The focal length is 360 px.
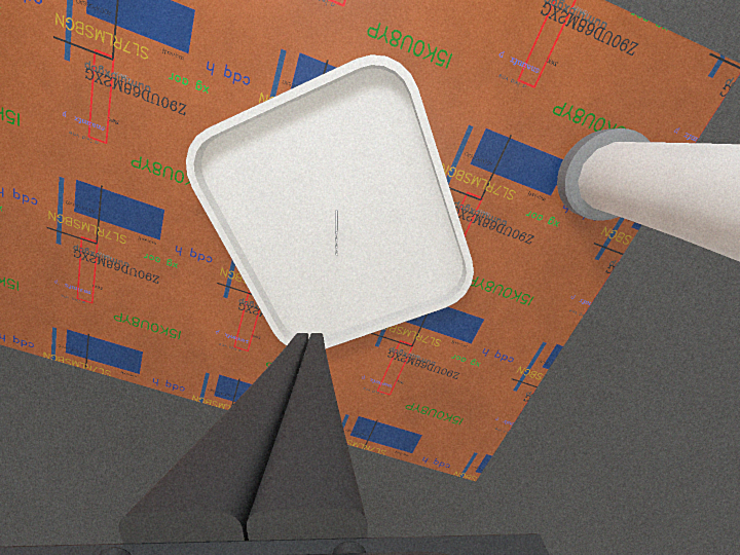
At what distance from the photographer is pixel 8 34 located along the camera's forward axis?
34.2 centimetres

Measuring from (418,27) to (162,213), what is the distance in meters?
0.328

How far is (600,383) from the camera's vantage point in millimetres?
1446

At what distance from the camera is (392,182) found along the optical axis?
382 mm

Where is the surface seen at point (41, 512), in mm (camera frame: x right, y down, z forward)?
(-1622, 1160, 1770)

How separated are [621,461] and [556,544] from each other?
582mm

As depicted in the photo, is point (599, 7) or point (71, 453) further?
point (71, 453)

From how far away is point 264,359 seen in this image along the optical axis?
468 millimetres

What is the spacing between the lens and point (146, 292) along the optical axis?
1.432 ft

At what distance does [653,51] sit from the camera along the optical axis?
1.111ft

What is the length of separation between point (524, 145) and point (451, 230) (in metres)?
0.113

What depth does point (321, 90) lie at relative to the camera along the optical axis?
0.352 metres

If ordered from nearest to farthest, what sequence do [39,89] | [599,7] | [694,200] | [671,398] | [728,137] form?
[694,200] < [599,7] < [39,89] < [728,137] < [671,398]

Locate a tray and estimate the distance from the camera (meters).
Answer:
(318,171), 0.379 meters

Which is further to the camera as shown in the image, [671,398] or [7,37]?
[671,398]

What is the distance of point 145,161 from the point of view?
38.2 cm

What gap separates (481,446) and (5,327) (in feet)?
2.142

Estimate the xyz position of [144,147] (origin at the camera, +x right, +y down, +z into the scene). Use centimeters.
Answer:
(-23.7, -13.7, 37.6)
